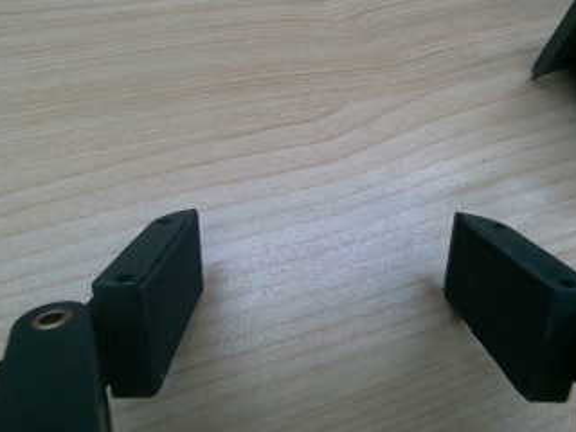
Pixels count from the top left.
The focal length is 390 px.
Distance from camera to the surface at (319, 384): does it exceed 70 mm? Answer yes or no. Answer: Yes
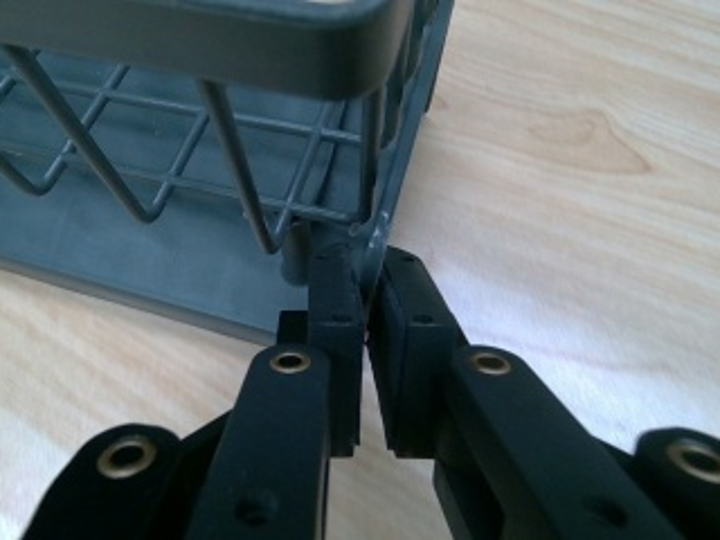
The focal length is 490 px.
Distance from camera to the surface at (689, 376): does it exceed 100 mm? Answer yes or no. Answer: Yes
